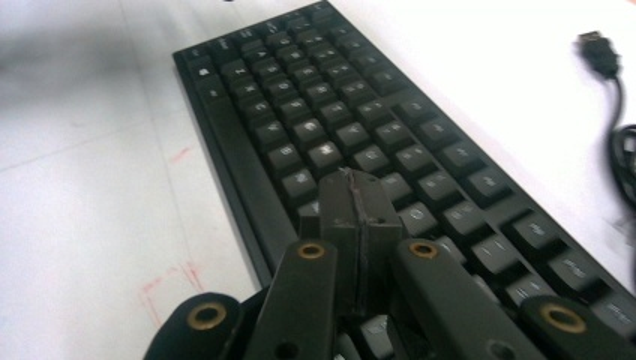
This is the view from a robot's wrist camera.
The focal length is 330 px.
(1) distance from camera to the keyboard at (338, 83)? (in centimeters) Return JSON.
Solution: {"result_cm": 19.8}
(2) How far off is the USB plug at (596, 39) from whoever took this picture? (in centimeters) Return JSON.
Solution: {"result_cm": 23.0}
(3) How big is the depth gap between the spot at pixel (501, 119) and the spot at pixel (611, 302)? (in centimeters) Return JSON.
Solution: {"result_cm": 8.4}
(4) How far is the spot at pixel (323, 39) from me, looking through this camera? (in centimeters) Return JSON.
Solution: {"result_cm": 22.2}
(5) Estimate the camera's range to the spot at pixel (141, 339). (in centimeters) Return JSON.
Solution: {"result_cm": 14.1}
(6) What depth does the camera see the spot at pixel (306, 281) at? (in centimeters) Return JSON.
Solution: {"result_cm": 6.1}
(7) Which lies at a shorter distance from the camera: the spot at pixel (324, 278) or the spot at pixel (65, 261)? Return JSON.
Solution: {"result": "spot at pixel (324, 278)"}
